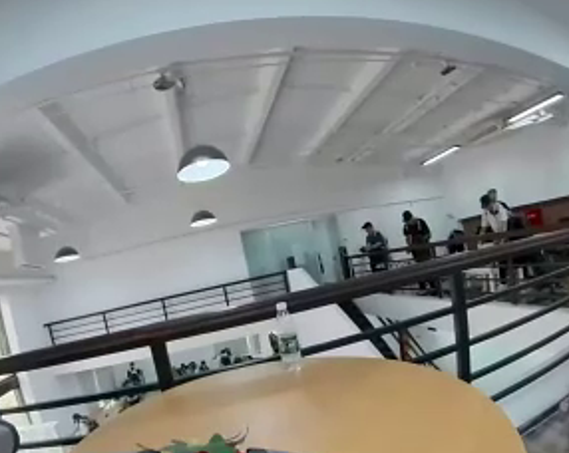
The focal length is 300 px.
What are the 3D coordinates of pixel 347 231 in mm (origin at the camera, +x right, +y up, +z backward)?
(1415, -92, -7019)

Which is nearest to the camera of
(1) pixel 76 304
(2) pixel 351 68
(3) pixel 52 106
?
(3) pixel 52 106

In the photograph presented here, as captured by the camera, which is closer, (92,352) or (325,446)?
(325,446)

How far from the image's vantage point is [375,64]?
4292 millimetres

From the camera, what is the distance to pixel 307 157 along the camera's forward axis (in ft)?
22.13

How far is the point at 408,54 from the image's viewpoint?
375.8 centimetres

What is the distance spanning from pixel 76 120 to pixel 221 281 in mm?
3933

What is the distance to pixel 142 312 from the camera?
17.446 feet

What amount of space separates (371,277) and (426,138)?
254.51 inches

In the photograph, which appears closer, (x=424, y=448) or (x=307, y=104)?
(x=424, y=448)

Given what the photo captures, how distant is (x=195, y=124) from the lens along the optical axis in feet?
15.60

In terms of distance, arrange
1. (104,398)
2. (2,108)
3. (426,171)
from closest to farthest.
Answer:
(104,398)
(2,108)
(426,171)

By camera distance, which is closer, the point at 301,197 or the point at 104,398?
the point at 104,398

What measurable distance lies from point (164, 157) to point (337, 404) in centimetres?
533.7

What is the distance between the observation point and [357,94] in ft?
16.03

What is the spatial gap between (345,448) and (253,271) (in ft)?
19.41

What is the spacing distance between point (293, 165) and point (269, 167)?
533 mm

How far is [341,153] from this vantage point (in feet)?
22.93

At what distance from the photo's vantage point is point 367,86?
4.62m

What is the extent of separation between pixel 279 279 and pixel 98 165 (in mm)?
4132

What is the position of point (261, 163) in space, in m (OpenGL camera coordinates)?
(-0.462, 1.345, -6.582)

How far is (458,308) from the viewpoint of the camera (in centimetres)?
133.9

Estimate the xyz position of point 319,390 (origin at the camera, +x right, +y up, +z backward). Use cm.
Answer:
(11.2, -43.6, -75.0)
